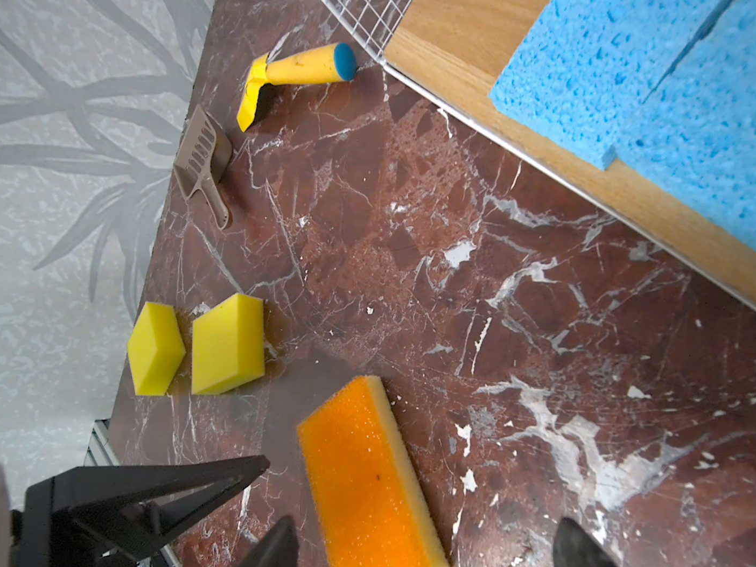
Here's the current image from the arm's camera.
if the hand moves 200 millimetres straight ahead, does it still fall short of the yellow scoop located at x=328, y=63 Yep
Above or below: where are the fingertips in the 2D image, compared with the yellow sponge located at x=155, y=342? Below
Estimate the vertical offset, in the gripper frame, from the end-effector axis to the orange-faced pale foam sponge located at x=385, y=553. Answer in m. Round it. 0.11 metres down
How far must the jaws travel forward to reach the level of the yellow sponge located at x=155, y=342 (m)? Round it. Roughly 0.31 metres
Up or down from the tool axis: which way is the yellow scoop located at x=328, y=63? Up
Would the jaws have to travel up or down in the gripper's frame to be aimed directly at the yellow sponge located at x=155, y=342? Down
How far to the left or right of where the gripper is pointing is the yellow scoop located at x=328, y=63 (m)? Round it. 0.07 metres left
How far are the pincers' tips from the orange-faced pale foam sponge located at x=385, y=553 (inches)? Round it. Roughly 5 inches
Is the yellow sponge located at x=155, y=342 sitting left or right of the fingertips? Left
